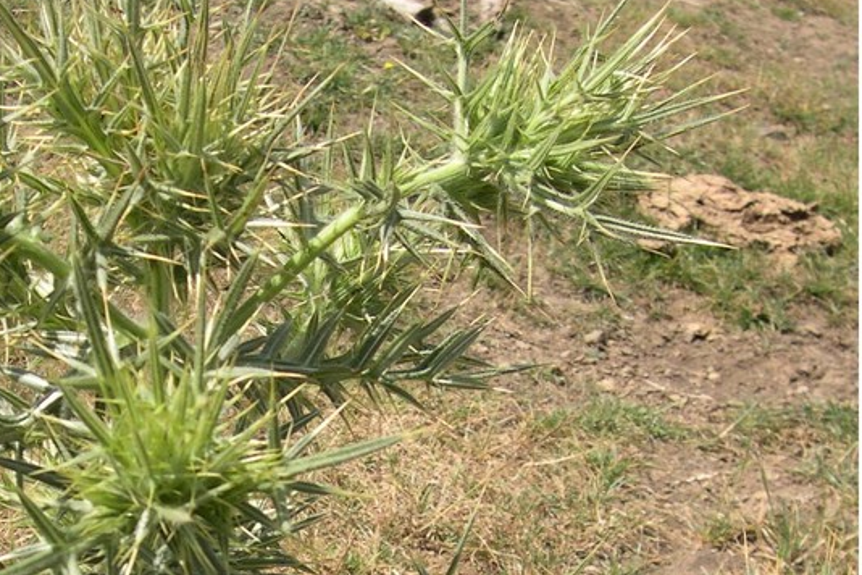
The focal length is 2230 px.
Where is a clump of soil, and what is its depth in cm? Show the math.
Pixel: (741, 217)
Edge pixels: (644, 196), (841, 239)
Size in pixels = sqrt((841 - 644)^2 + (239 - 196)^2) = 202 px
True size: about 35.3 cm
Depth = focal length * true size / size in pixels = 2230 * 35.3 / 202 = 389.7 cm
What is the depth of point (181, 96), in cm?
191.6
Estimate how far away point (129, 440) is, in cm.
185.0
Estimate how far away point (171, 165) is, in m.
1.923
